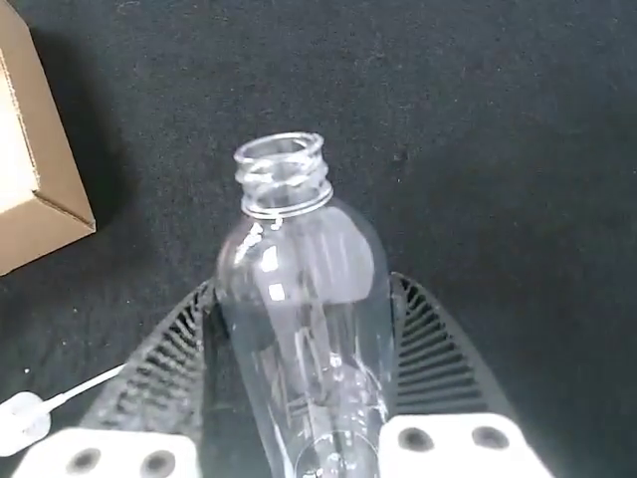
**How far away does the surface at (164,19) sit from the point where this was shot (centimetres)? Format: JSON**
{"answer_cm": 28.0}

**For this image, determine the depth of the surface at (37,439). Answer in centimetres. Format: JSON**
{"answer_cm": 20.7}

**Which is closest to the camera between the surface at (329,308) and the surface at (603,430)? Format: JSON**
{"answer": "surface at (329,308)"}

